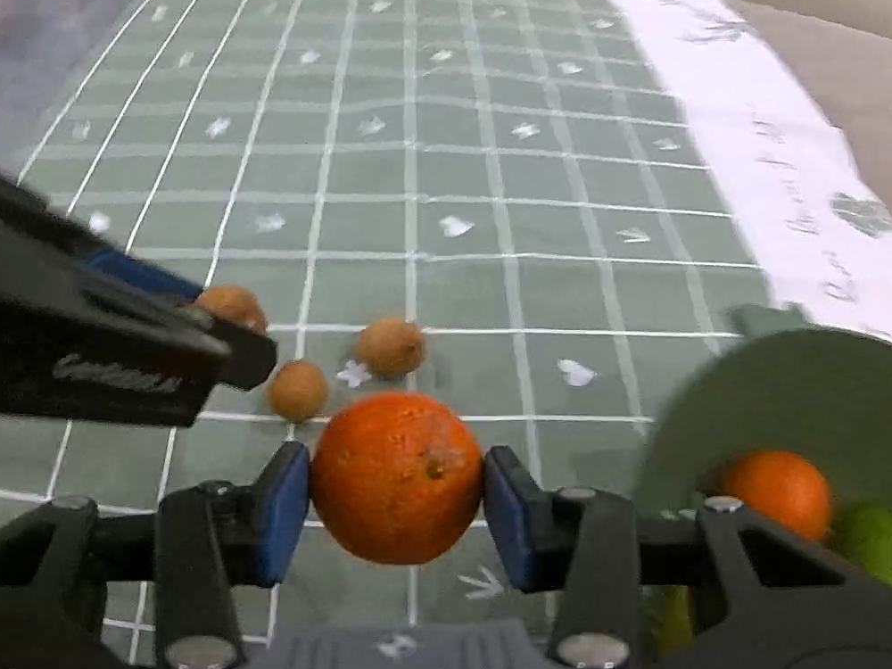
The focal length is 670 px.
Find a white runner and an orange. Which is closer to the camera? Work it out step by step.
White runner: pixel (832, 251), depth ~ 35.5 cm
Orange: pixel (396, 475), depth ~ 12.9 cm
Depths: 12.9 < 35.5
Answer: orange
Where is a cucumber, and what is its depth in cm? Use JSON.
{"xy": [866, 532], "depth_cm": 20.3}
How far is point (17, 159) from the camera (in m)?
0.386
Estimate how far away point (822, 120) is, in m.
0.462
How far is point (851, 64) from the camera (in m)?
0.553
